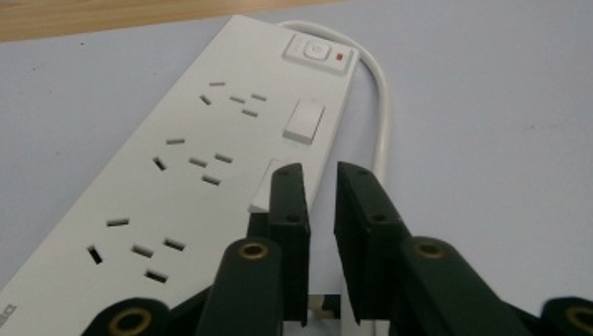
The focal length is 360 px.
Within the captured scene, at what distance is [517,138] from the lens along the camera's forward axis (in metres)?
0.234

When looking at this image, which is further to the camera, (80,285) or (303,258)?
(80,285)

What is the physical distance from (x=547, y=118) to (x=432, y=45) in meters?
0.097

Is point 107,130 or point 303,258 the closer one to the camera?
point 303,258

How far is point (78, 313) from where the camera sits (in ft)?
0.363

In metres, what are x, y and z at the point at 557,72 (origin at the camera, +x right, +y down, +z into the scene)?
(0.205, -0.075, 0.291)

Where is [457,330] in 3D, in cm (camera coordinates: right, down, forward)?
(2.4, 2.4, 5.3)

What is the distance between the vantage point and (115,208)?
5.31 inches

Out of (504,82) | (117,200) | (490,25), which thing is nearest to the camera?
(117,200)

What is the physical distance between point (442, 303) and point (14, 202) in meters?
0.180

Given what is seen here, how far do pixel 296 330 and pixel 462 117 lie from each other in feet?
0.576

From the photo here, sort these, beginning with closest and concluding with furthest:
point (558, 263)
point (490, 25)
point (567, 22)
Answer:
point (558, 263)
point (490, 25)
point (567, 22)

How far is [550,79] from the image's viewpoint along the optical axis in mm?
283

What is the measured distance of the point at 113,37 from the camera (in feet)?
0.784

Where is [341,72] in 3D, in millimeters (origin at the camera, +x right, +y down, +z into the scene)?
(25, -54, 207)

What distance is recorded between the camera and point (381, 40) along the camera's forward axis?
284mm

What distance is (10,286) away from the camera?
11.2cm

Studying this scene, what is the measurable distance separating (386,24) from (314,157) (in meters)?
0.187

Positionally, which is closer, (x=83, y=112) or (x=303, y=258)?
(x=303, y=258)

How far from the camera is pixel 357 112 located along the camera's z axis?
0.227 m

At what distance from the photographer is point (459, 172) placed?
0.682ft

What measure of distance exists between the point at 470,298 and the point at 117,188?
0.424 feet

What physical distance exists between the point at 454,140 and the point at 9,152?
24.5 centimetres
